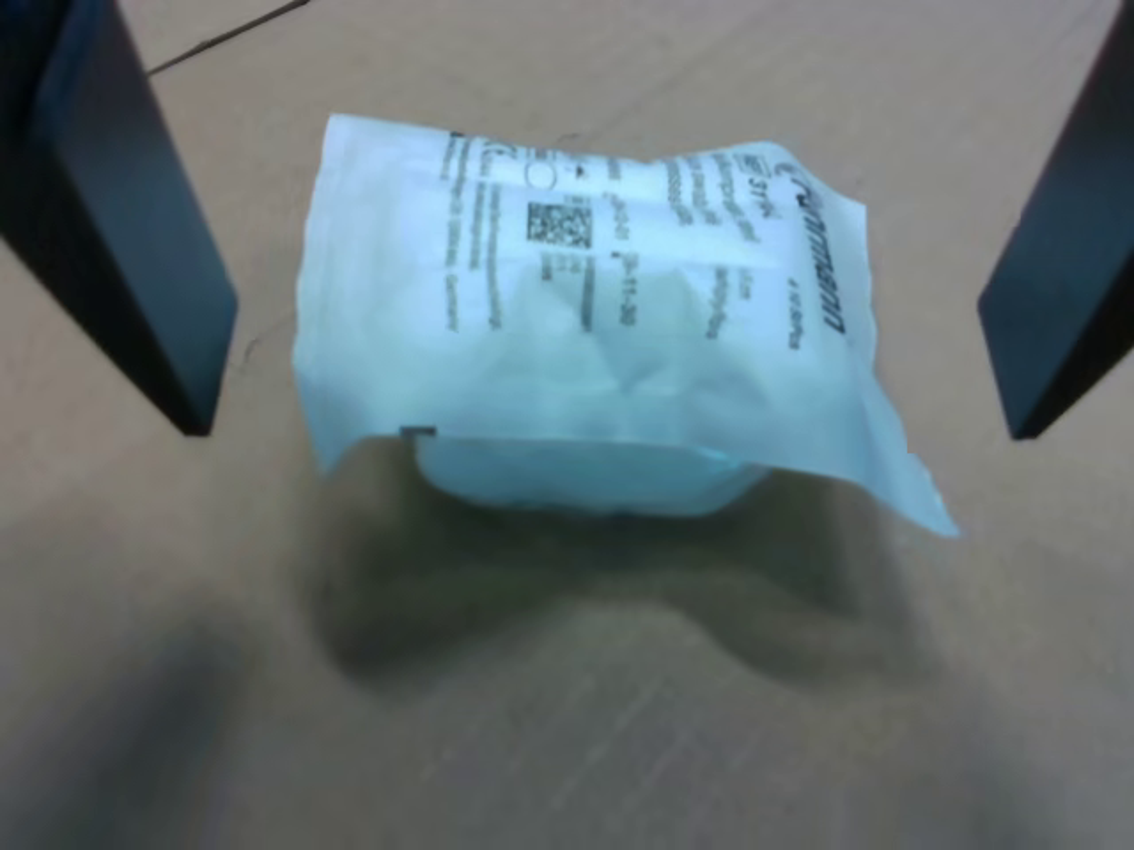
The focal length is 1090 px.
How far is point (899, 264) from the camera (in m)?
0.194
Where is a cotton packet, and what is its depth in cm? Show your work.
Location: (596, 328)
Endpoints: (296, 300), (876, 339)
Size in the image = √((876 − 296)² + (339 − 300)²) = 581 px
Actual size ≈ 7.8 cm
Distance from the camera = focal length × actual size / size in the image = 1090 × 7.8 / 581 = 14.6 cm
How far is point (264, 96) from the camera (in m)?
0.219
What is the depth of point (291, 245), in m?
0.190
